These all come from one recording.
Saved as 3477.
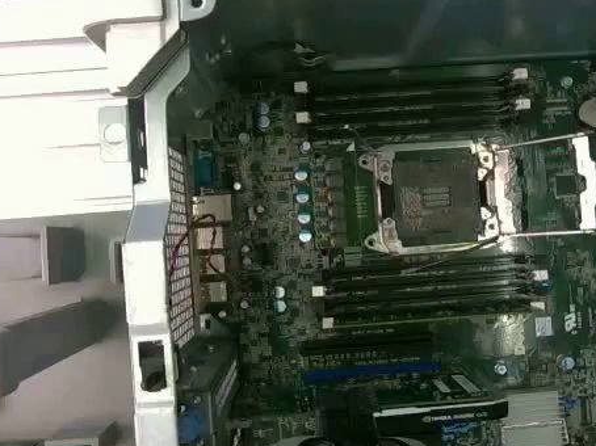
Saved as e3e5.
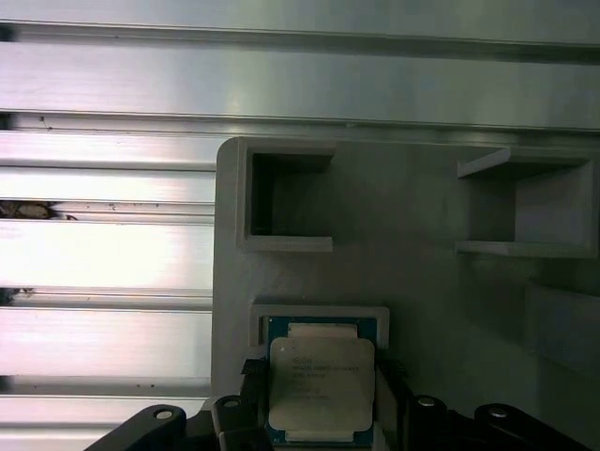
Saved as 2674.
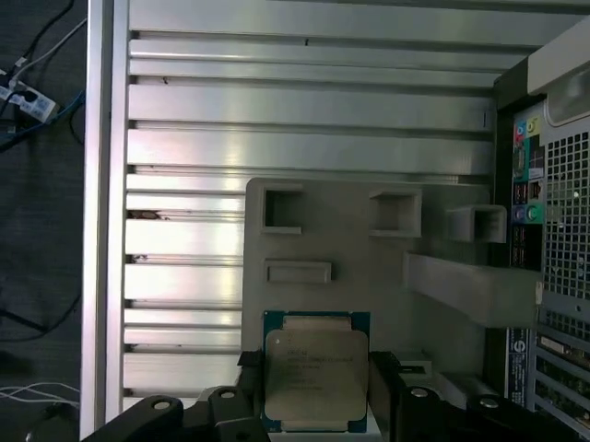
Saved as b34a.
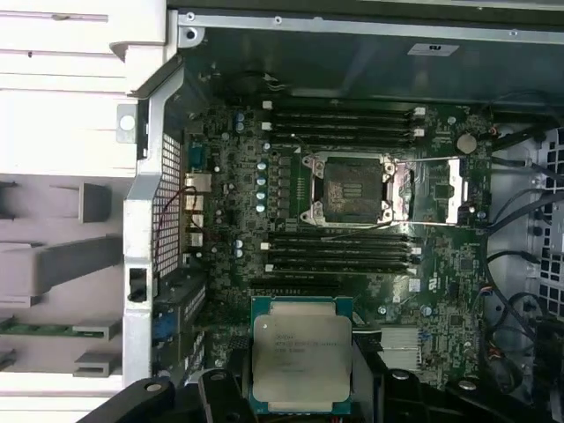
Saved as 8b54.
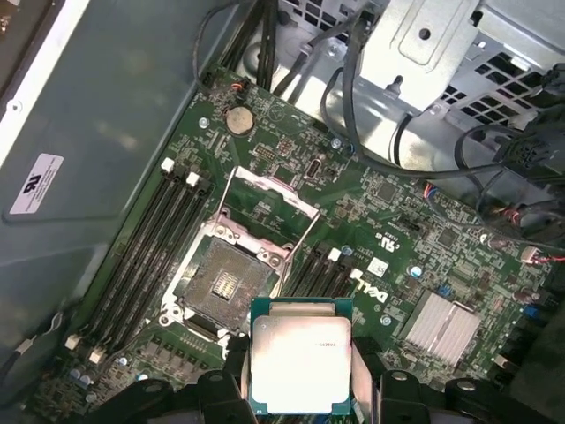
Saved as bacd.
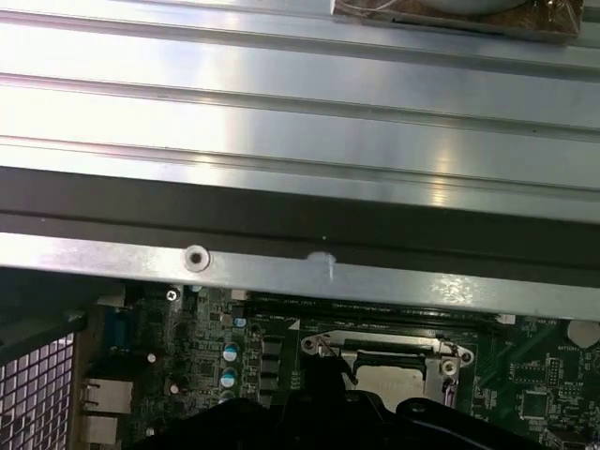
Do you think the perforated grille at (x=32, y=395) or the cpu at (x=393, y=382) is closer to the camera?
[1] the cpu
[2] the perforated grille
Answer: 2
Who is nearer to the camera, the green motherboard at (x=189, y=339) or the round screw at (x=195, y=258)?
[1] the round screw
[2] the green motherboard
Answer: 1
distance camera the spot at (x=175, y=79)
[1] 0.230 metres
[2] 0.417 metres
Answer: 1
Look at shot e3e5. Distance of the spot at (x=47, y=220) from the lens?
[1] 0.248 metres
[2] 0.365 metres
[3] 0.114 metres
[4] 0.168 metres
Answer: 4
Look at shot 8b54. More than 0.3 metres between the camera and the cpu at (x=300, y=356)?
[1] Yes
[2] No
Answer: 2
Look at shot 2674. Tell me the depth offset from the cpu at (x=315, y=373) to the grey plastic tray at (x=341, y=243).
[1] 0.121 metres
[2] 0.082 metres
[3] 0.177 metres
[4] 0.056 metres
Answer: 3
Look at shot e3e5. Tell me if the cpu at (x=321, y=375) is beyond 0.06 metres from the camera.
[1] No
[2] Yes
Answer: 2
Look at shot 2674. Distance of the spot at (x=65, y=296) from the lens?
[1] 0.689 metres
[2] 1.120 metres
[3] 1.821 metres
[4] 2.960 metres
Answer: 2
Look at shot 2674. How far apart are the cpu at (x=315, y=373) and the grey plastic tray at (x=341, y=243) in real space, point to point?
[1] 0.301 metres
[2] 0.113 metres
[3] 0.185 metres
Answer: 3
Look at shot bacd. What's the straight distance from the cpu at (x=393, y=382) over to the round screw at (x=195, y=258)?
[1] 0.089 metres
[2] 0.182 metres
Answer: 2
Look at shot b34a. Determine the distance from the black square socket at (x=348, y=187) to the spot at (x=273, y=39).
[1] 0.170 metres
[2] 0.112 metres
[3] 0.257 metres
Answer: 1
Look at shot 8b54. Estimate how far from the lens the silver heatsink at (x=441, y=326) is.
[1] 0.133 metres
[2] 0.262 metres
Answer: 2
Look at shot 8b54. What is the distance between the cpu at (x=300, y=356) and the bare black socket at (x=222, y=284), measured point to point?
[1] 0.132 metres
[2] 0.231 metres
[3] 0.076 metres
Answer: 1
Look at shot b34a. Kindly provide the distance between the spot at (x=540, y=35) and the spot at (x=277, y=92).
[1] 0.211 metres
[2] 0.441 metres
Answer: 1
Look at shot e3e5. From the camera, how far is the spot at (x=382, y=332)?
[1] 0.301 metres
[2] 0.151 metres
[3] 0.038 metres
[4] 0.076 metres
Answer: 2
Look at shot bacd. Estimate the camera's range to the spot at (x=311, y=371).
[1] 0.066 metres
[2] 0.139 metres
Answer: 2
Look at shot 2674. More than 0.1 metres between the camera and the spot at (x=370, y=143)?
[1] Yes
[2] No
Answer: 1
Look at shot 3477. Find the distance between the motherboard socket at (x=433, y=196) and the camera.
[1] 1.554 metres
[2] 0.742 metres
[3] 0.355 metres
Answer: 3
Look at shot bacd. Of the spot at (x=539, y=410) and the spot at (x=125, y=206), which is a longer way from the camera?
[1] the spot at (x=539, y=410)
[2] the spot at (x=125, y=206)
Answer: 1
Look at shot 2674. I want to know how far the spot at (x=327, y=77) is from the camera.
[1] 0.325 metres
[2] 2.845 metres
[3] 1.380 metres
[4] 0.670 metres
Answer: 1
